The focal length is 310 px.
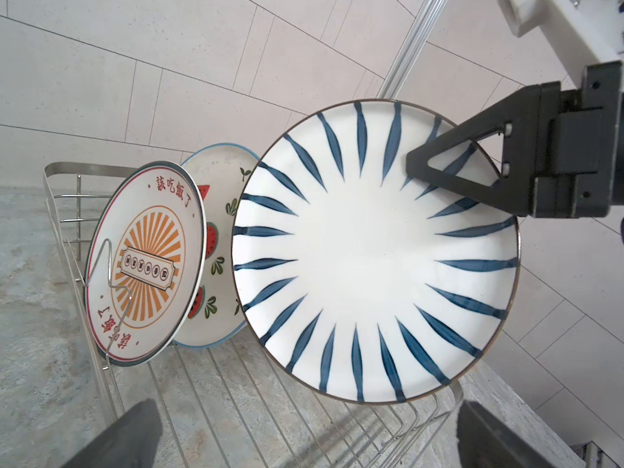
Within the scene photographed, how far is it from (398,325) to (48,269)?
0.389 metres

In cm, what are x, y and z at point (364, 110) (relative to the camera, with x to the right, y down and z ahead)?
(3.9, -8.6, 23.6)

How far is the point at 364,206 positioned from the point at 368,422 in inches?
11.24

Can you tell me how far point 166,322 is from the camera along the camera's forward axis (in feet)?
0.876

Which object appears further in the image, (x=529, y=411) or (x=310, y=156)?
(x=529, y=411)

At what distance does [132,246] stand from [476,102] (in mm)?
718

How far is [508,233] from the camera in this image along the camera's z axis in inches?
7.92

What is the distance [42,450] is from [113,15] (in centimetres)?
46.3

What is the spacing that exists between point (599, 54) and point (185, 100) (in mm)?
531

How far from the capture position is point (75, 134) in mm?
459

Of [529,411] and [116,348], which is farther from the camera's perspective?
[529,411]

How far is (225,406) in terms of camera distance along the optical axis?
12.83 inches

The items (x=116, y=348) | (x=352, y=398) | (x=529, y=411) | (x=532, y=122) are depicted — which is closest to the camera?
(x=532, y=122)

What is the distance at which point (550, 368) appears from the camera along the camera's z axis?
24.33 inches

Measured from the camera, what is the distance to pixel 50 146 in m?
0.449

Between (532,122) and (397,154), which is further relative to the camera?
(397,154)

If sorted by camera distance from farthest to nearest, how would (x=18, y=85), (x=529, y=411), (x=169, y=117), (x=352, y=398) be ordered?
(x=529, y=411)
(x=169, y=117)
(x=18, y=85)
(x=352, y=398)

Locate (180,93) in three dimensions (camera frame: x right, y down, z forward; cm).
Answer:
(-22.0, -21.7, 51.8)

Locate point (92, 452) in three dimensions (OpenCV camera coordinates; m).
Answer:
(-0.049, 0.045, 0.068)

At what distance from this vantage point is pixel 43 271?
1.148 ft

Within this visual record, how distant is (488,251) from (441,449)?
1.076 ft

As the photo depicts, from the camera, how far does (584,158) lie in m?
0.148

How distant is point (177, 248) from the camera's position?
287mm
